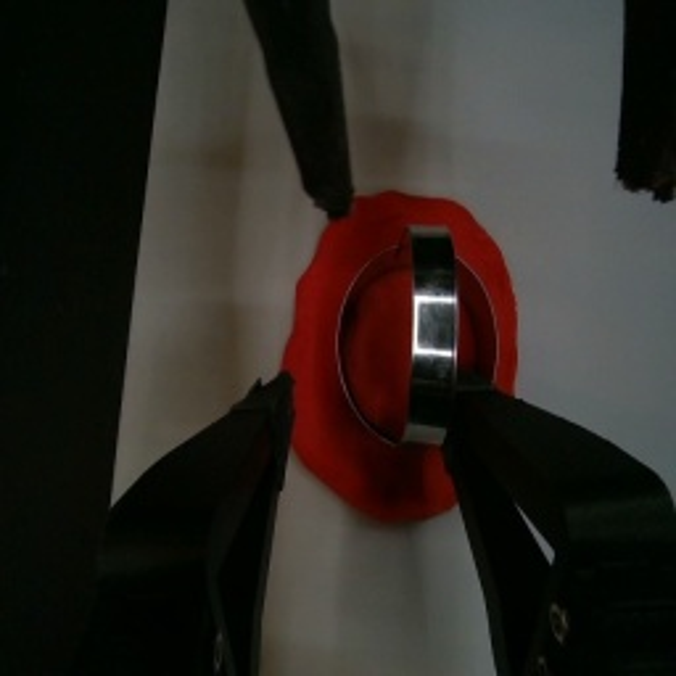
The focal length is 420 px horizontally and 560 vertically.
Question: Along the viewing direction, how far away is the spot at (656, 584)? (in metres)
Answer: 0.069 metres

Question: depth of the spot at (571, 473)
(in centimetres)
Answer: 7.7 centimetres

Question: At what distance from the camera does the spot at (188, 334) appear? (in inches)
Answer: 7.2 inches

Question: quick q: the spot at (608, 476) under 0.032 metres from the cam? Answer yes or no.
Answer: No

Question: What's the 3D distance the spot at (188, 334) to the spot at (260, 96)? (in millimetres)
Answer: 91 millimetres

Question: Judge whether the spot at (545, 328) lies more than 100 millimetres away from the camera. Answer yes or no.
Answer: Yes

